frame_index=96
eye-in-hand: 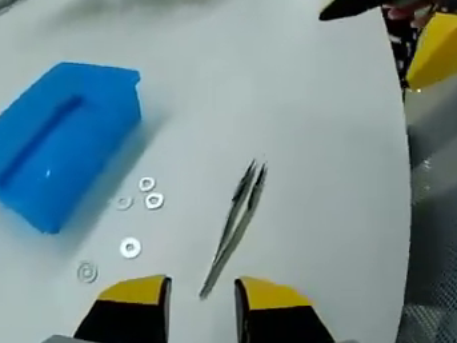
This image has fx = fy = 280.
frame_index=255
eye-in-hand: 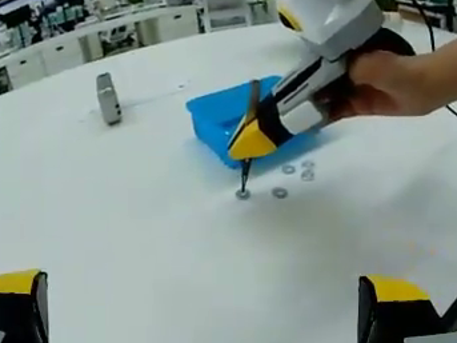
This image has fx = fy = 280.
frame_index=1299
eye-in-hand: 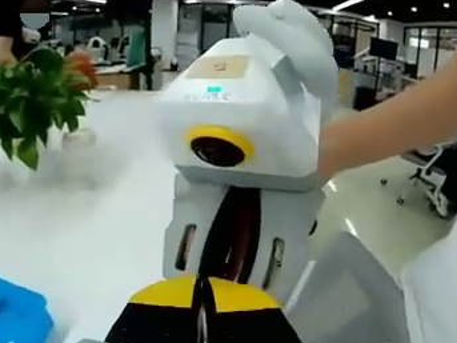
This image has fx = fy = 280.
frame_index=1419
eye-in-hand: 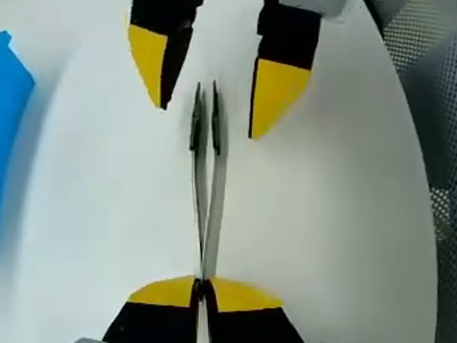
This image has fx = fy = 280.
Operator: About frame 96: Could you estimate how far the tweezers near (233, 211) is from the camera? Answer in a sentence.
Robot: The tweezers near (233, 211) lie at roughly 21.5 cm from the camera.
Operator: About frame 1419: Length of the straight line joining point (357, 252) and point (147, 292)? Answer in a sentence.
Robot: The vector from point (357, 252) to point (147, 292) has a length of 9.9 cm.
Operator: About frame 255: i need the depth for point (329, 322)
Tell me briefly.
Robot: The distance from the camera to point (329, 322) is 17.9 cm.
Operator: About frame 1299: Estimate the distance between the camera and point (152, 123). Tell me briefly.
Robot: The picture puts point (152, 123) at a depth of 106.0 cm.
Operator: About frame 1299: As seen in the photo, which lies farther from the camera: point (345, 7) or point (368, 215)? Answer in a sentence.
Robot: As for point (345, 7) and point (368, 215), the farther away is point (345, 7).
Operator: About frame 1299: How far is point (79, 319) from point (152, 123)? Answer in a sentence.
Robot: Measured in 3D, the distance from point (79, 319) to point (152, 123) is 85.4 cm.
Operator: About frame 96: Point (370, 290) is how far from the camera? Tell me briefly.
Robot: From the lens, point (370, 290) is about 17.4 cm away.
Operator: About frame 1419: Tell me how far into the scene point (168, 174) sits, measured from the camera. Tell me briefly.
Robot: Point (168, 174) is at a depth of 14.7 cm.
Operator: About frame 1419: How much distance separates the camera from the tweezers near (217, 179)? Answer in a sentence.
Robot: Seen from the camera, the tweezers near (217, 179) lie at a depth of 14.4 cm.
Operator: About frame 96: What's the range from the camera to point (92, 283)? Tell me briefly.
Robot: The z-distance from the camera to point (92, 283) is 17.3 cm.
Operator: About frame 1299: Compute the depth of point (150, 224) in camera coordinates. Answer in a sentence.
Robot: The distance between the camera and point (150, 224) comes out to 52.1 cm.
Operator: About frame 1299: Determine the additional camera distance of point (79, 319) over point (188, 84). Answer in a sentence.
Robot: The offset in depth of point (79, 319) relative to point (188, 84) is 21.1 cm.
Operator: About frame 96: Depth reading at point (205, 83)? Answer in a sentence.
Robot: The estimated depth of point (205, 83) from the camera is 31.7 cm.
